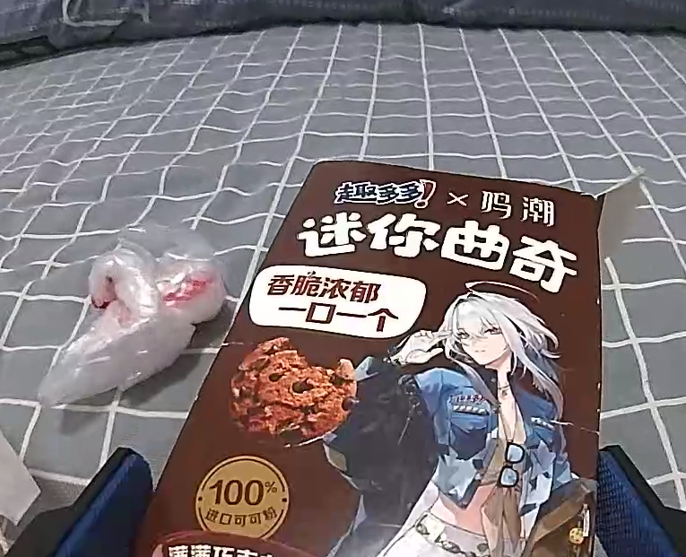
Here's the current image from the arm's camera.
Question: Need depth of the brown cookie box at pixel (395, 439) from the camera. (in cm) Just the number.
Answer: 10.7

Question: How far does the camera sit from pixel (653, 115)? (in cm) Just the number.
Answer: 43.0

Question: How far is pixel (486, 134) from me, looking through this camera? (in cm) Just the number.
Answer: 40.9

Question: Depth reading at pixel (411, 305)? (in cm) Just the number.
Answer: 13.0

